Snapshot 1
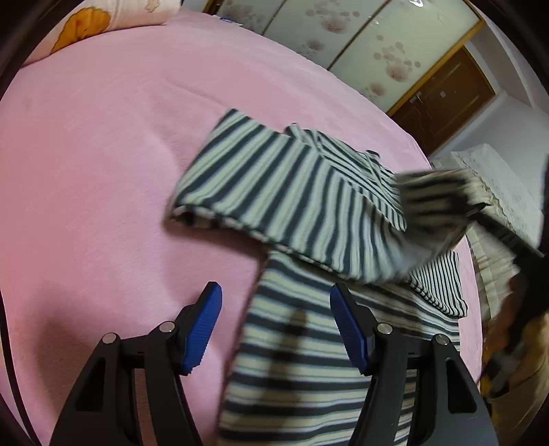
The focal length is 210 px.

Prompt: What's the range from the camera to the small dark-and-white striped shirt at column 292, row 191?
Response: roughly 178 mm

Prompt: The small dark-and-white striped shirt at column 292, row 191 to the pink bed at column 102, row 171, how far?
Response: roughly 158 mm

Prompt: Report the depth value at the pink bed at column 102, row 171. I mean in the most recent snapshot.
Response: roughly 116 mm

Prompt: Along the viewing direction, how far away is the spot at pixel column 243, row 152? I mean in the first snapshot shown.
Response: roughly 177 mm

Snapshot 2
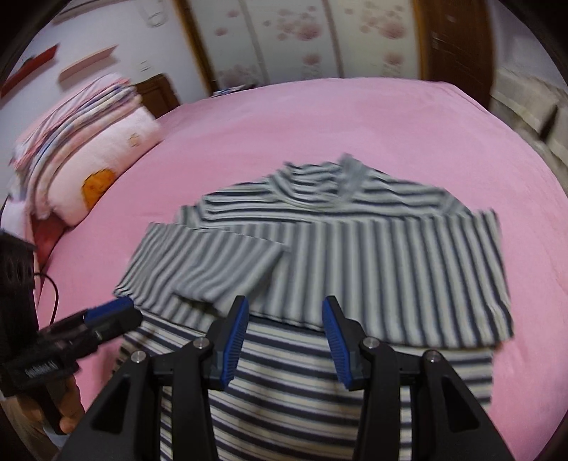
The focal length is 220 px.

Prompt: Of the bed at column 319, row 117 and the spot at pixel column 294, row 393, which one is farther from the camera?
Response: the bed at column 319, row 117

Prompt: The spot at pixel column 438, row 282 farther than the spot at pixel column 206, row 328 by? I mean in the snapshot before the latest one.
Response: roughly 188 mm

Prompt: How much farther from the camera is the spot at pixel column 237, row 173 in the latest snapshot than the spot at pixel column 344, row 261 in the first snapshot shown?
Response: 237 mm

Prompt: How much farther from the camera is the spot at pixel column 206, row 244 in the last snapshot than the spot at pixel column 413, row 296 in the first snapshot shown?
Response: 61 mm

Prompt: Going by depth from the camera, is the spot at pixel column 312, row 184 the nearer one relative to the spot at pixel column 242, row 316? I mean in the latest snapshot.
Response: no

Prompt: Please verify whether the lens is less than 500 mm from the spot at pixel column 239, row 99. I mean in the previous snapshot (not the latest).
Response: yes

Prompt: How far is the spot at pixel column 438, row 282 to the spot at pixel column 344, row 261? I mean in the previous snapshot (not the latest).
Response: roughly 258 mm

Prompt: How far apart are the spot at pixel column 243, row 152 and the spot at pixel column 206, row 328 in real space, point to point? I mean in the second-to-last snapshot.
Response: roughly 146 mm

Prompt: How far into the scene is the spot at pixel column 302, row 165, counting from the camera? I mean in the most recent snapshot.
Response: roughly 354 mm

